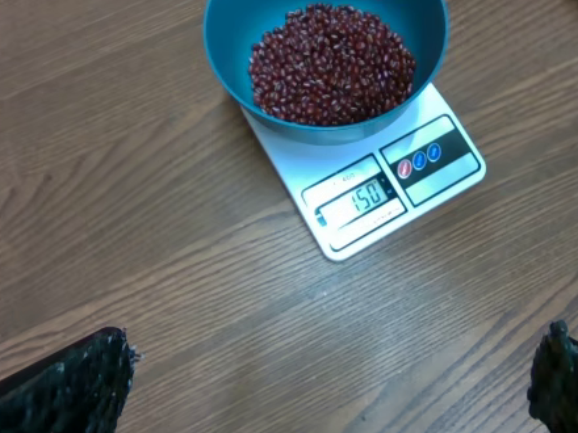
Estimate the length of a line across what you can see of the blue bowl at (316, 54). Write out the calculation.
Actual size ~ 15.9 cm
Edge pixels: (208, 54), (443, 54)
Size in pixels = 443 - 208 = 235 px
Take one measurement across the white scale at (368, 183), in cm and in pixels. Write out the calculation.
Actual size ~ 15.1 cm
Edge pixels: (288, 190), (443, 101)
Size in pixels = sqrt((443 - 288)**2 + (190 - 101)**2) = 179 px
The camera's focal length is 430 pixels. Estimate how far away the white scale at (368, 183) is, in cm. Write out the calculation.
Depth = focal length * actual size / size in pixels = 430 * 15.1 / 179 = 36.3 cm
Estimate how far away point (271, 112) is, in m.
0.328
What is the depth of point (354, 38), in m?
0.344
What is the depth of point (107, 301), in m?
0.333
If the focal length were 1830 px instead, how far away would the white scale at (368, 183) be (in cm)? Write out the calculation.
Depth = focal length * actual size / size in pixels = 1830 * 15.1 / 179 = 154.4 cm
